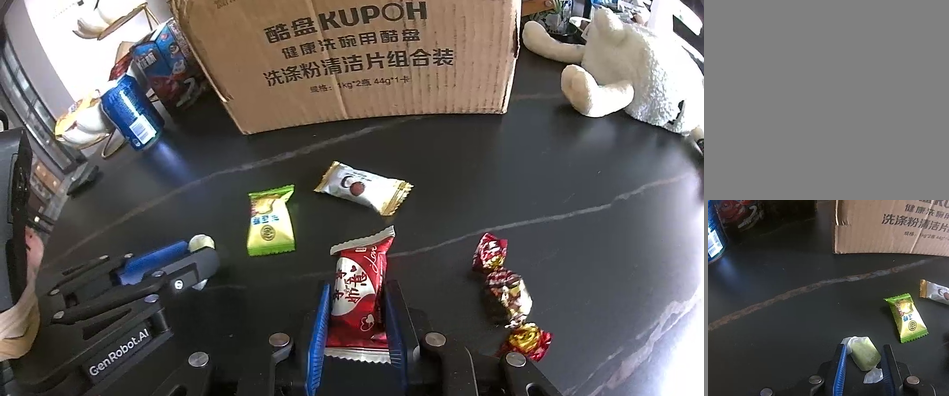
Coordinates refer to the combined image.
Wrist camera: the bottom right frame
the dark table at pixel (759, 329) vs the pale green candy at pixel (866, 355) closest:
the pale green candy
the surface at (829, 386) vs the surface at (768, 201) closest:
the surface at (829, 386)
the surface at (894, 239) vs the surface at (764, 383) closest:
the surface at (764, 383)
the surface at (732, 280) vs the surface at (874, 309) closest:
the surface at (874, 309)
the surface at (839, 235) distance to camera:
17.2 centimeters
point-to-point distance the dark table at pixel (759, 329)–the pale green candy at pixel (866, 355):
10.2 centimeters
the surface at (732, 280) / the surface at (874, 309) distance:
18.0 centimeters
